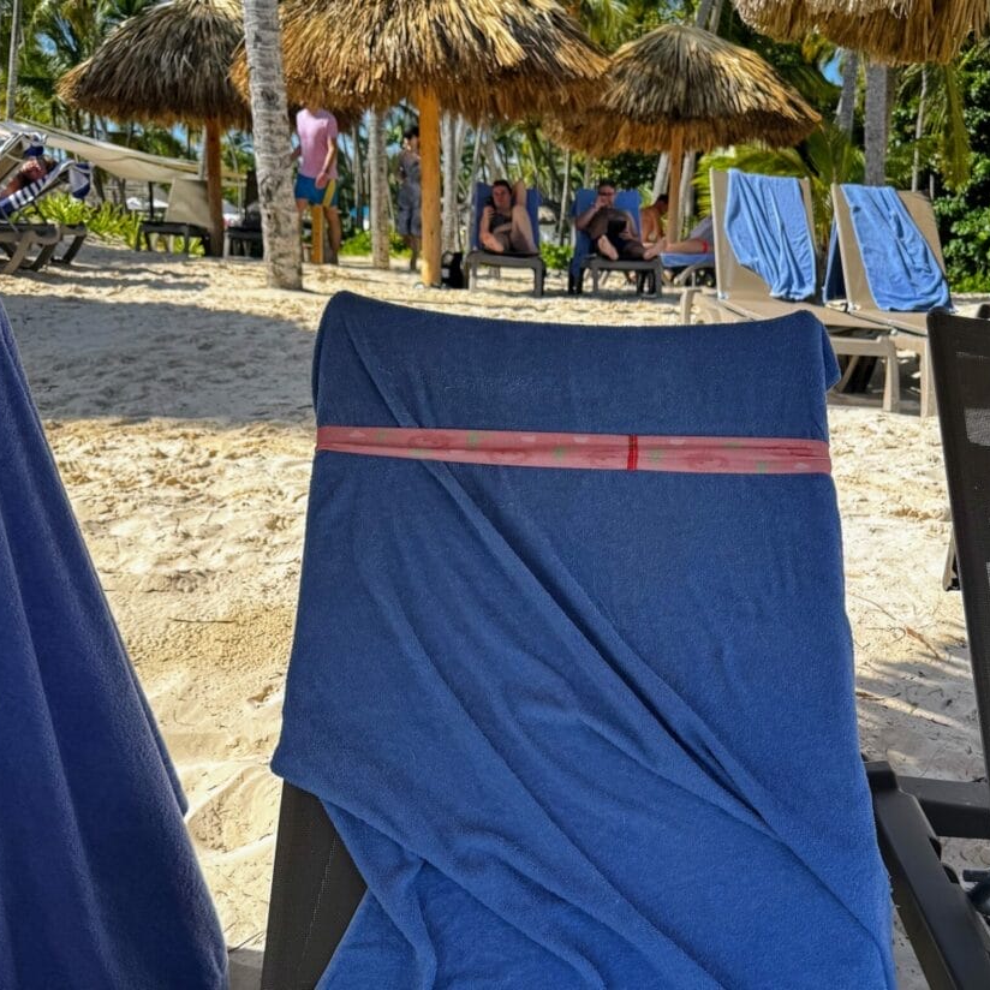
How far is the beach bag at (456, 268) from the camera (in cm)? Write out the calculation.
Endpoints: (457, 251), (457, 289)
Real span ≈ 37.9 cm
Span in the image = 289 − 251 = 38 px
Focal length ≈ 1140 px
Distance = focal length × real span / span in the image = 1140 × 37.9 / 38 = 1137.0 cm
